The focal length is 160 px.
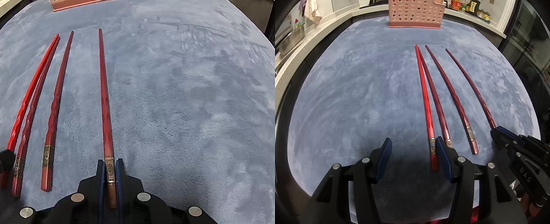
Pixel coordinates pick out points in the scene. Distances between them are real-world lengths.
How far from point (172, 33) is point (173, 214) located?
226mm

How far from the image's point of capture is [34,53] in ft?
0.72

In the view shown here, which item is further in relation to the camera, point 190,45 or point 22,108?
point 190,45

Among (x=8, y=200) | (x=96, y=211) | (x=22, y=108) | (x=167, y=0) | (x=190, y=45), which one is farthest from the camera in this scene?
(x=167, y=0)

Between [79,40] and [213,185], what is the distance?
24.7cm

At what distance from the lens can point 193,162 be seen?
0.12 metres

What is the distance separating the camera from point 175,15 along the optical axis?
10.00 inches

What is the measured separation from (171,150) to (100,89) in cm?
9.2

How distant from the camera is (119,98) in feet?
0.52

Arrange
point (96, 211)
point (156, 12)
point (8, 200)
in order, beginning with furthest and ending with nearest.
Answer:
point (156, 12)
point (8, 200)
point (96, 211)

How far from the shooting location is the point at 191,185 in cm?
11.2

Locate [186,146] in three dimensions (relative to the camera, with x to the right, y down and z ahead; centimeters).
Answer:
(4.0, 2.7, 13.0)

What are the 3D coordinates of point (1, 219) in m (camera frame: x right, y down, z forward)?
(-0.124, 0.101, 0.090)

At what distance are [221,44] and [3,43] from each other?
0.44m

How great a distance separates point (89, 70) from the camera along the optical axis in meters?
0.18

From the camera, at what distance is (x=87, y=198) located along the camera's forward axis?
72mm

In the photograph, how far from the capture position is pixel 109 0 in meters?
0.32

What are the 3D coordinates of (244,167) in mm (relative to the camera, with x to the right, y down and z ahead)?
(96, 44, 116)

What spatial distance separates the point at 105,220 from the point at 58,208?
5.6 cm

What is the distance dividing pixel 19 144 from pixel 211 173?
0.18 metres

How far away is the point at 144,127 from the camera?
141mm

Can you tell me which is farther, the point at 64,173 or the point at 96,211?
the point at 64,173
